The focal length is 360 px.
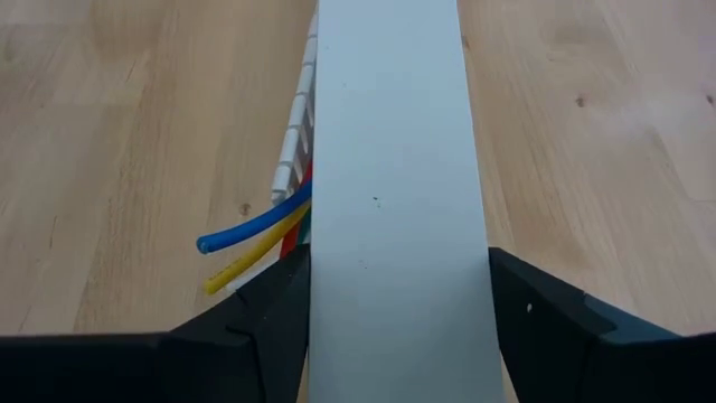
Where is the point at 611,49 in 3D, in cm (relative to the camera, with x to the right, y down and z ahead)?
(15.8, -9.6, 22.6)

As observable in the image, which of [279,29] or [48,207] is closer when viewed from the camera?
[48,207]

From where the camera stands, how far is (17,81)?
19.5cm

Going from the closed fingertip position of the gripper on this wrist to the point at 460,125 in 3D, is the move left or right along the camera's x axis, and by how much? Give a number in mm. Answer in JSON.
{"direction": "right", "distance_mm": 20}

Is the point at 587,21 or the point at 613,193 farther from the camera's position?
the point at 587,21

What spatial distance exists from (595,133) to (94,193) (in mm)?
249

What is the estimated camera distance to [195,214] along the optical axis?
161 millimetres

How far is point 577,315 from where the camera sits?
65mm

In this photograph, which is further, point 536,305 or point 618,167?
point 618,167

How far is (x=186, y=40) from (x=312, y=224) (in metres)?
0.179

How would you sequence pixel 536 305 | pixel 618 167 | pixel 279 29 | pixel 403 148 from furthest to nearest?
pixel 279 29
pixel 618 167
pixel 403 148
pixel 536 305

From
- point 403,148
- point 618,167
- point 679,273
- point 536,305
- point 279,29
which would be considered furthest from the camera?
point 279,29

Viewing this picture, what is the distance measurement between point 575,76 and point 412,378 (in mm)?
204

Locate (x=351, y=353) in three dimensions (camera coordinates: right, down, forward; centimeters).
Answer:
(-0.2, 3.8, 9.2)

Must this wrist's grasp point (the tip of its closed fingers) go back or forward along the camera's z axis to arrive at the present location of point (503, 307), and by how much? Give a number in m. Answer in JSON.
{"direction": "back", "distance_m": 0.020}

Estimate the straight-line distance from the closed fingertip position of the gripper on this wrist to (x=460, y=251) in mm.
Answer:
21

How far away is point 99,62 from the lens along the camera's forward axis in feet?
0.672

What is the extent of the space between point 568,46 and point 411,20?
0.161 meters

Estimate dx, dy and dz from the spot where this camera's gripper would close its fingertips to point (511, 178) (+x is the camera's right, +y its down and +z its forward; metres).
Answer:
(0.063, -0.030, 0.066)

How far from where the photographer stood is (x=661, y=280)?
0.152m

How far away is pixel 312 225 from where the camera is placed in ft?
0.330

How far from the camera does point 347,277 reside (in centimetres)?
9.6

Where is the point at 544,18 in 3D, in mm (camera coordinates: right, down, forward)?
(123, -122, 239)

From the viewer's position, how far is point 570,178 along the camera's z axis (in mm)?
176

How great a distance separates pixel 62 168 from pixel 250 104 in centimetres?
9.3

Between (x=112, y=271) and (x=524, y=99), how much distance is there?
217 mm

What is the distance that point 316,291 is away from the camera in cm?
9.6
